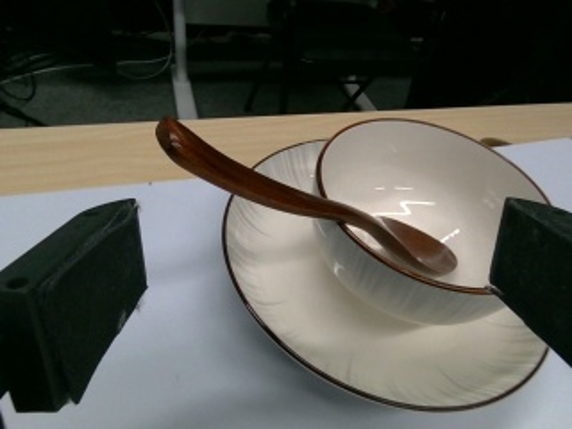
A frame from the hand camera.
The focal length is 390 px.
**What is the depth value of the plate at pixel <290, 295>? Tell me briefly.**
The distance from the camera to the plate at pixel <290, 295> is 8.1 inches.

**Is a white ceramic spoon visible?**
No

